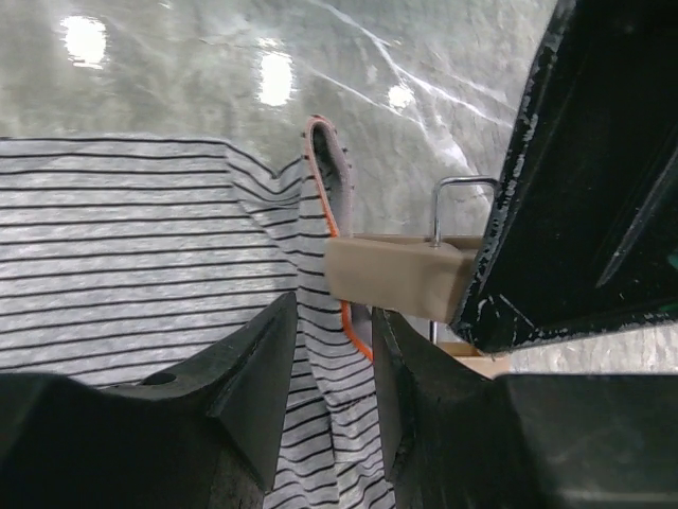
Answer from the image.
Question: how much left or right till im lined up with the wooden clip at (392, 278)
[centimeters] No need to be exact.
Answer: Right: 2 centimetres.

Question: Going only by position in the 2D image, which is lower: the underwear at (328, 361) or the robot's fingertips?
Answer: The underwear at (328, 361).

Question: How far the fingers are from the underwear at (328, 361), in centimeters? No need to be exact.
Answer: 3 centimetres.

